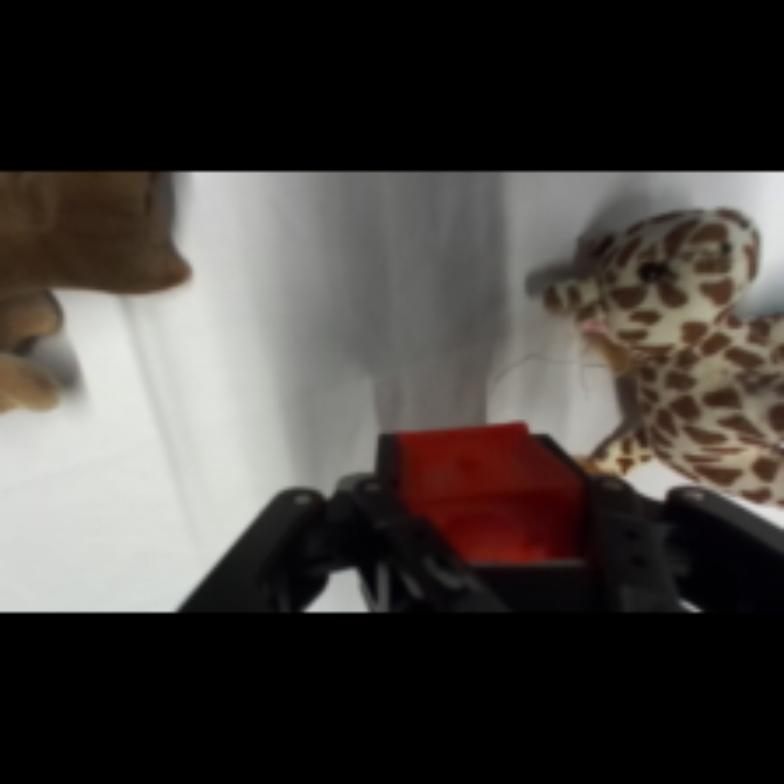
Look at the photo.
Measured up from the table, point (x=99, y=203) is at 1.7 in.
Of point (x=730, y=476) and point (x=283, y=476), point (x=283, y=476) is lower.
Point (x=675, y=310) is 2.1 in above the table.
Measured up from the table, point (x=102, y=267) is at 1.2 in.
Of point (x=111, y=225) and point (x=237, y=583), point (x=237, y=583) is higher.
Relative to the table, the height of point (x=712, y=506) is 5.0 in.
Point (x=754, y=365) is 2.2 in above the table.
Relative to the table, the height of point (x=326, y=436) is 0.0 in.
